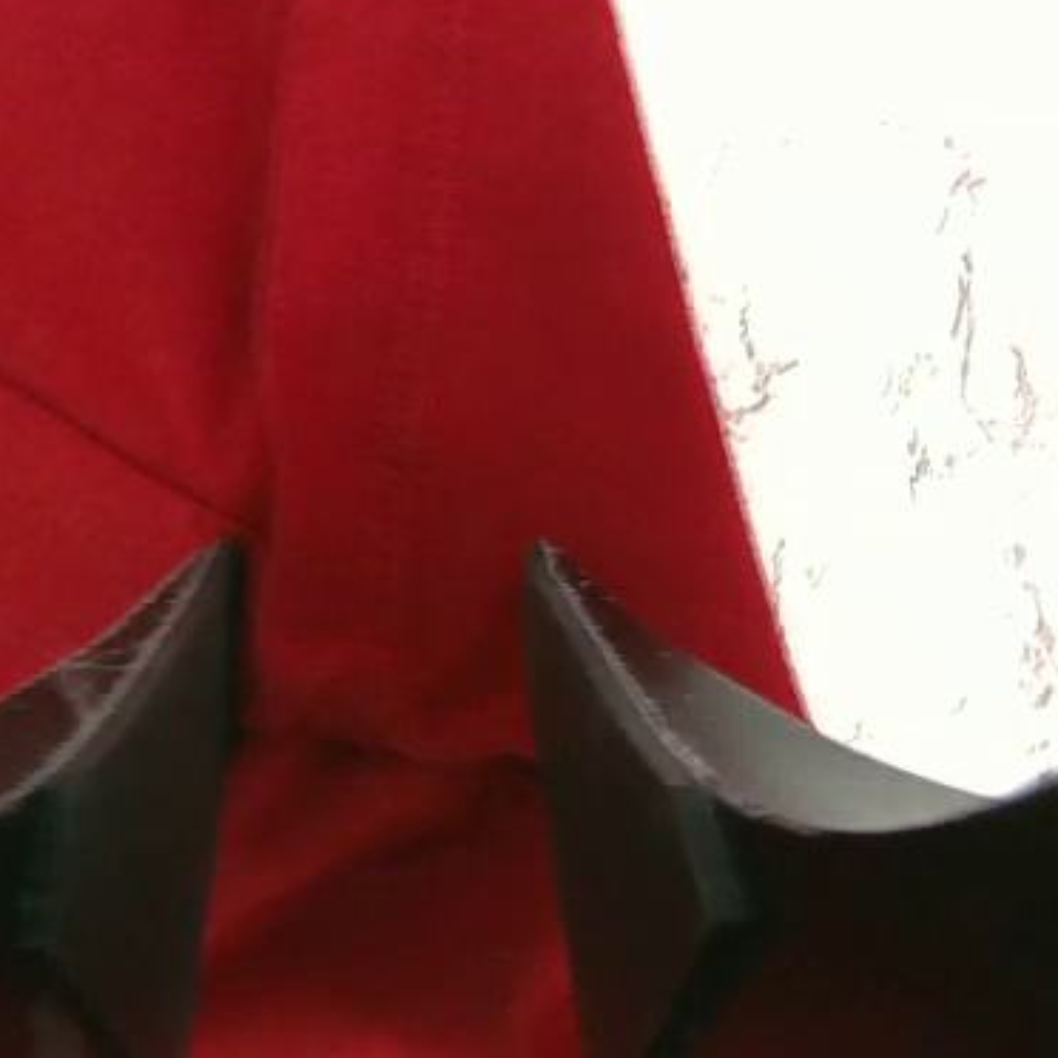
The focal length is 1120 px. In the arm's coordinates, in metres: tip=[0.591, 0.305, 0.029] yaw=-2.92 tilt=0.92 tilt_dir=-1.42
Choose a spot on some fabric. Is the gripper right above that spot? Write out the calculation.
Fabric: at (385, 590)
Going straight down, the gripper lands at: (378, 578)
Gap right in the picture ≈ 0.000 m
Gap up in the picture ≈ -0.001 m
Picture right, in the arm's axes = (cos(yaw), sin(yaw)) = (cos(-2.92), sin(-2.92)) = (-0.976, -0.220)
Picture up, in the arm's axes = (-sin(yaw), cos(yaw)) = (0.220, -0.976)
Move = gap right · picture right + gap up · picture up = 0.000 · (-0.976, -0.220) + (-0.001) · (0.220, -0.976) = (0.000, 0.001) m
Goal = tip + move = (0.591, 0.305) + (0.000, 0.001) = (0.591, 0.306) m
Length of the move = √(0.000² + 0.001²) = 0.001 m
Lined up (within 0.02 m)? 0.001 < 0.02, so yes
